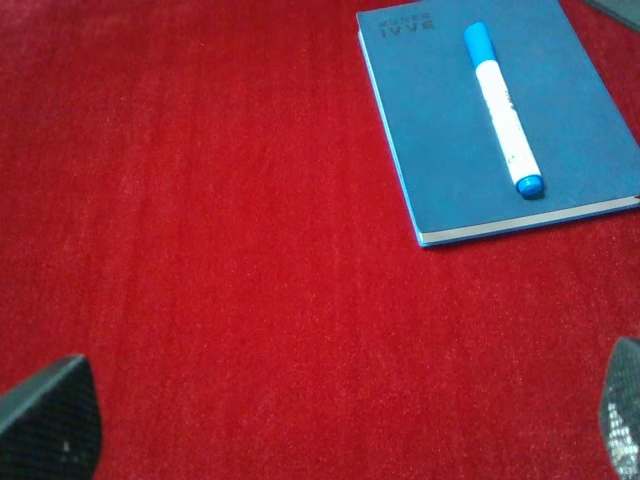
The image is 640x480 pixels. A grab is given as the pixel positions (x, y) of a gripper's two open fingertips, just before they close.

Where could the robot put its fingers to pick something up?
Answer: [[470, 112], [524, 103]]

